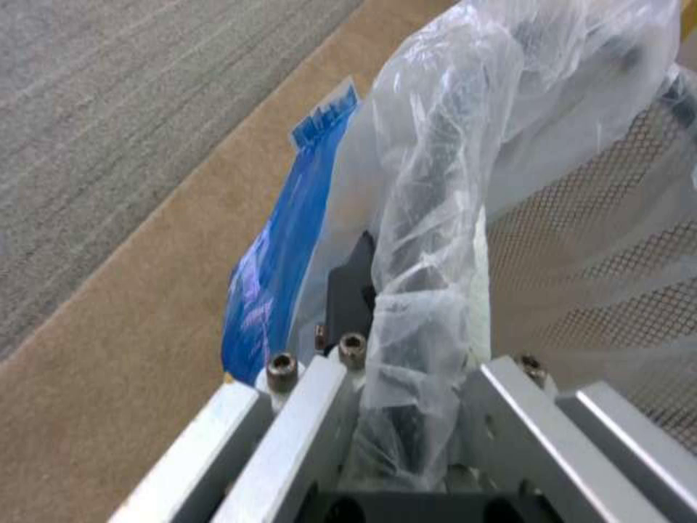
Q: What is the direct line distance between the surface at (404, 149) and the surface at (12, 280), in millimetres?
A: roughly 543 mm
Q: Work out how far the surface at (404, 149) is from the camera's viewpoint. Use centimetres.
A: roughly 11.1 cm
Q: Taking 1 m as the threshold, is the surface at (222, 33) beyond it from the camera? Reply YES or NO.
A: NO
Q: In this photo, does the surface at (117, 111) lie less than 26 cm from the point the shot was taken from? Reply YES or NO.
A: NO
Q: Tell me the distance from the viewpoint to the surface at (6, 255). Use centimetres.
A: roughly 44.2 cm
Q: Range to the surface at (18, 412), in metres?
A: roughly 0.372 m
